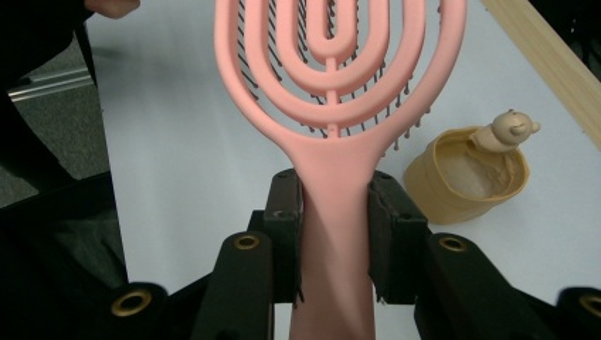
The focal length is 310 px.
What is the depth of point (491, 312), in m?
0.049
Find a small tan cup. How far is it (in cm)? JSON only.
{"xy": [468, 173], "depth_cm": 30.0}
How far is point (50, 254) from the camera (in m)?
0.346
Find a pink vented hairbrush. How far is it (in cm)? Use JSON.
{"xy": [333, 85], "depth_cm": 9.2}
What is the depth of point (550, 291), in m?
0.280
